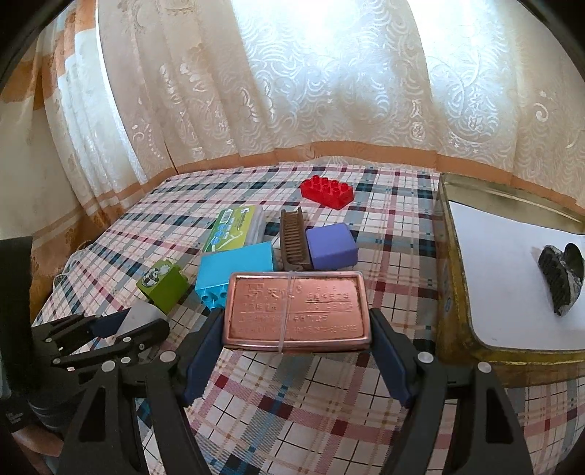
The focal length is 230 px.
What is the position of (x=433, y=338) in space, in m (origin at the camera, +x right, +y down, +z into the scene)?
(0.094, 0.059, 0.124)

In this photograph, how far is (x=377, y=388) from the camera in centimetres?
11.1

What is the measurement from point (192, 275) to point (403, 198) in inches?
10.37

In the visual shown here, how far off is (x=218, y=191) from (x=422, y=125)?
35.0 cm

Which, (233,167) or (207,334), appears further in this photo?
(233,167)

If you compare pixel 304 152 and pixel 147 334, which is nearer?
pixel 147 334

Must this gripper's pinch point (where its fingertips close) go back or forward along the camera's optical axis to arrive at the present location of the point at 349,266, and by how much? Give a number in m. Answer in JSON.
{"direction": "forward", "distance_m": 0.060}

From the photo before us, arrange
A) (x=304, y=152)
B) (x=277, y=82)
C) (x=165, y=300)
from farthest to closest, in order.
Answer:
(x=304, y=152), (x=277, y=82), (x=165, y=300)

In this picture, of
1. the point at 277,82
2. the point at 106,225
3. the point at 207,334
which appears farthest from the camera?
the point at 106,225

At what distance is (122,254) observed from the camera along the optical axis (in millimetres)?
283

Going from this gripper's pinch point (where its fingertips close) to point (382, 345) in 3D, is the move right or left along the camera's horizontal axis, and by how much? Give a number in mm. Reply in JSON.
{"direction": "right", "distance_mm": 36}

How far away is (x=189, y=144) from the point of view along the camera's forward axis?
1.433ft

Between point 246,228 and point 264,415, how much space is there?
160 mm

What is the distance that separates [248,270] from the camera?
0.532 ft

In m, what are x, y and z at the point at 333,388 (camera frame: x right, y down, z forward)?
(0.023, 0.083, 0.117)

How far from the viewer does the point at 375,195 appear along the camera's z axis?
26.7 cm

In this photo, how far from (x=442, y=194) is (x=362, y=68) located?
0.225 m

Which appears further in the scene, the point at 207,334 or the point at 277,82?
the point at 277,82

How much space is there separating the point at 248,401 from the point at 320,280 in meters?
0.091

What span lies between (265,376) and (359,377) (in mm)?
61

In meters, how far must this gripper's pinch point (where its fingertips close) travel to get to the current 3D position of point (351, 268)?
0.078

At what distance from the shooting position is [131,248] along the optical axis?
28.8 cm

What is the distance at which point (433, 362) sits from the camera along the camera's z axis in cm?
6.4

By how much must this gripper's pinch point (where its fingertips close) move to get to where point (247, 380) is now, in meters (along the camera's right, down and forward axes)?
(-0.033, 0.049, 0.000)

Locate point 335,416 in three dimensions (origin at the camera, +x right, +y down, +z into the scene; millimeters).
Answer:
(23, 95, 103)

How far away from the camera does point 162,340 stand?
0.501 ft

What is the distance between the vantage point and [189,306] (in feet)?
0.610
